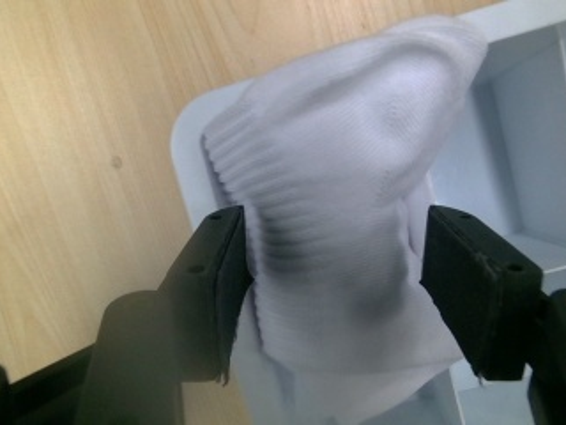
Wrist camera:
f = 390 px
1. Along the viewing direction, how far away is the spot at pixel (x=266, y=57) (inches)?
Roughly 7.3 in.
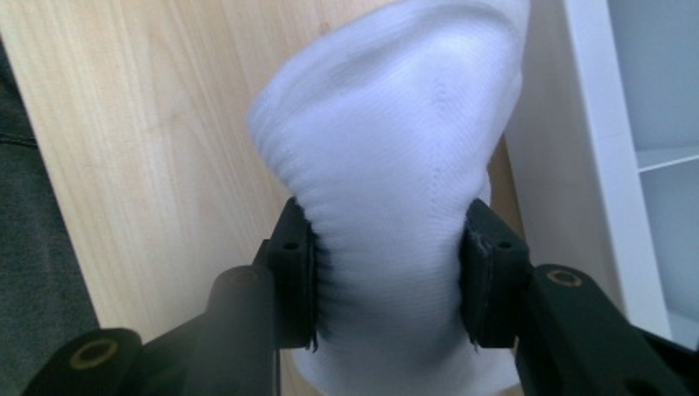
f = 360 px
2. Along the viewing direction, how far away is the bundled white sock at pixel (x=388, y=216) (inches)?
Roughly 3.3 in.
